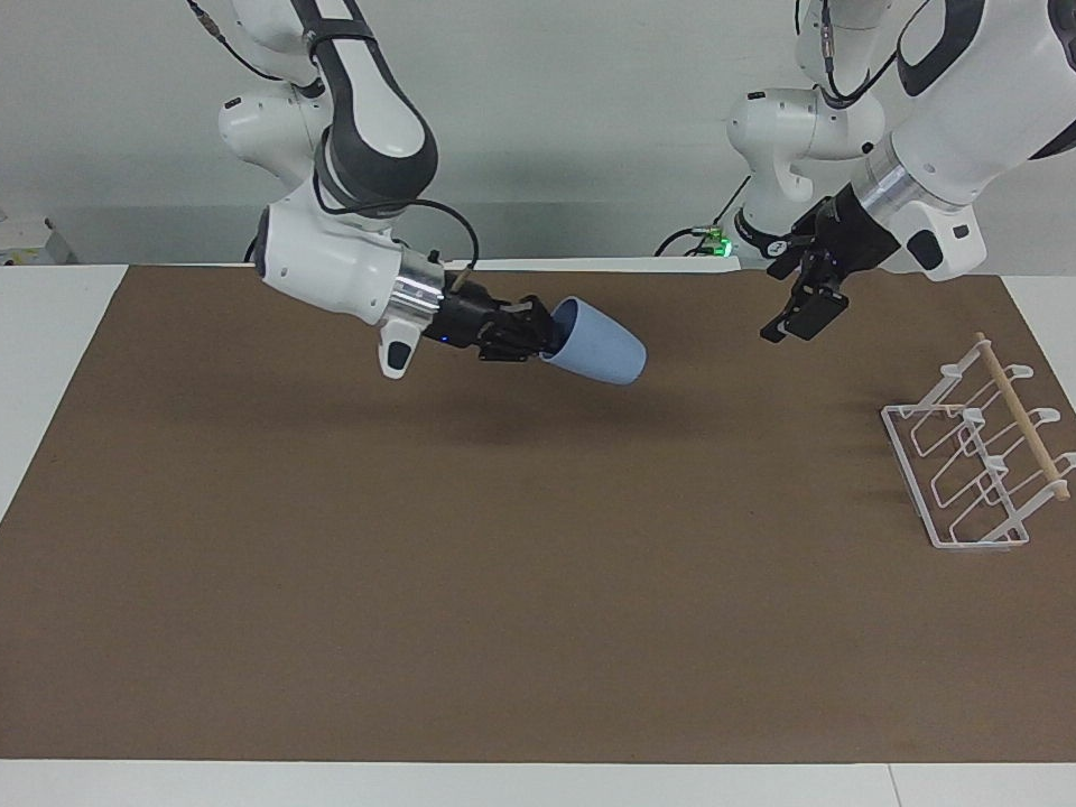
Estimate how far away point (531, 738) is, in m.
0.792
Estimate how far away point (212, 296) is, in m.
1.194
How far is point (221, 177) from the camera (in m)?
1.776
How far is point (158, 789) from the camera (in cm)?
76.0
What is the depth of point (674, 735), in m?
0.796
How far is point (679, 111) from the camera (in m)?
1.678
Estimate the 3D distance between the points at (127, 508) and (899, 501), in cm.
108.5
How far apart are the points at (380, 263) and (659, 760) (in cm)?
62.5
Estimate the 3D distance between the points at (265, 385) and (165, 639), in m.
0.396
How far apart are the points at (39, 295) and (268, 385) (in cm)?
46.9
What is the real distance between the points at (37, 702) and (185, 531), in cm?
24.3
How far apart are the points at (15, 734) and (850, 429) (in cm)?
115.4
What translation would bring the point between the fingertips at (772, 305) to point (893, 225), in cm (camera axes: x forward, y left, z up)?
-17.8, -4.0, 4.0
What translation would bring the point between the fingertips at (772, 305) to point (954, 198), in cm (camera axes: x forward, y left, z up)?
-20.6, -7.3, 5.4
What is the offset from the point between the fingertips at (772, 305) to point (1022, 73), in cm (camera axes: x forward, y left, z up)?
-28.3, -7.2, 11.5
